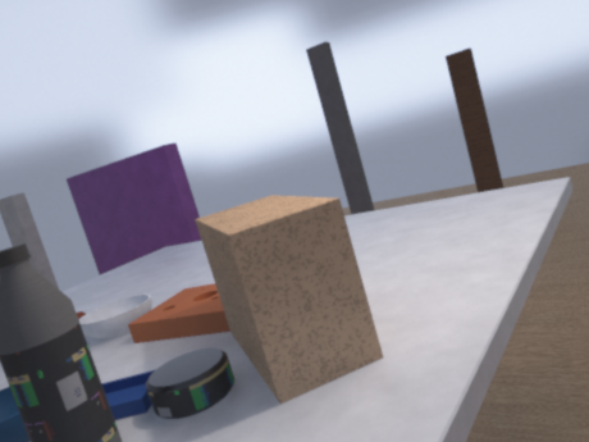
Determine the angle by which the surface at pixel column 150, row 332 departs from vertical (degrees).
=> 0
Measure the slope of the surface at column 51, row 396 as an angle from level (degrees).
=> 90
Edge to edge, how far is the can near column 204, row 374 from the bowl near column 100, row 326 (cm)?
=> 28.7
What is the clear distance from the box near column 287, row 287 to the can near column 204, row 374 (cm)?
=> 2.5
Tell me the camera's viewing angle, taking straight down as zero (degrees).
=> 82
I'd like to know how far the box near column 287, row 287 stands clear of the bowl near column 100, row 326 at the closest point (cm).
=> 21.3
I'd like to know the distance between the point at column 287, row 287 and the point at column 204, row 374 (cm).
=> 12.5
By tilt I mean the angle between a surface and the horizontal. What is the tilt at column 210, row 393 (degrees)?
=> 89
